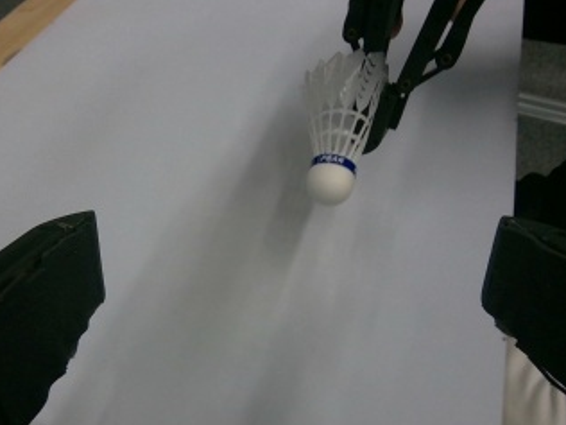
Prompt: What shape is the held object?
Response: It is roughly a cone with a rounded tip.

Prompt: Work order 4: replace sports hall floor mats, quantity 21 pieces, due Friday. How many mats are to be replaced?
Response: The work order lists 21 pieces.

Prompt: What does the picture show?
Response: It shows a white shuttlecock with a blue band held by a black mechanical gripper over a whitish surface, with dark gripper fingers at the left and right edges.

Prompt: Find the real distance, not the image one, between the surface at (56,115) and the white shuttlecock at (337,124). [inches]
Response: Approximately 11.0 inches.

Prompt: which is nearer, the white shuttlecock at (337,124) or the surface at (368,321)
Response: The white shuttlecock at (337,124), it seems.

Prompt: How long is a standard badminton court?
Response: 13.4 metres

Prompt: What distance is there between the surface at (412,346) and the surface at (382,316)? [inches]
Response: Best guess: 1.0 inches.

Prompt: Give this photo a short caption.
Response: A white shuttlecock is held in a black gripper above a pale surface.

